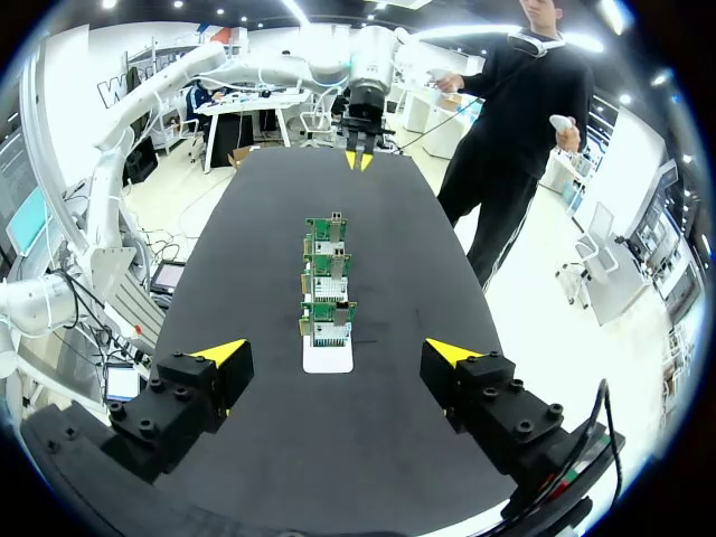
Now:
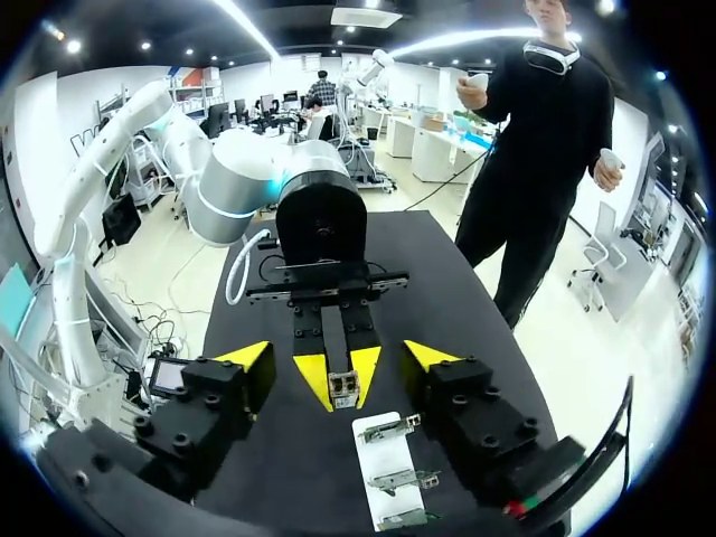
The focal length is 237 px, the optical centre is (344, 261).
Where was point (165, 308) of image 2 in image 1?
[173, 234]
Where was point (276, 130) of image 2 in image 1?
[296, 89]
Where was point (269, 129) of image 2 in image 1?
[289, 88]
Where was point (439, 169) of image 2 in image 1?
[447, 146]
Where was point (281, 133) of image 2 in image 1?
[300, 92]
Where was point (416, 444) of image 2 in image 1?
[355, 292]
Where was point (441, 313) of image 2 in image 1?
[398, 214]
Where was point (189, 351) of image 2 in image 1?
hidden
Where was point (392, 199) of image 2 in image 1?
hidden
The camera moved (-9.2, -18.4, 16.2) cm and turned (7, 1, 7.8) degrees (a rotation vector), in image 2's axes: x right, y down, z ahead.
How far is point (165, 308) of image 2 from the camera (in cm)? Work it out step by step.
In image 1: (173, 234)
Lens distortion: too large to triangulate
Estimated depth ≈ 135.7 cm
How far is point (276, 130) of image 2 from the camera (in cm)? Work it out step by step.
In image 1: (296, 89)
Lens distortion: too large to triangulate
Estimated depth ≈ 207.1 cm
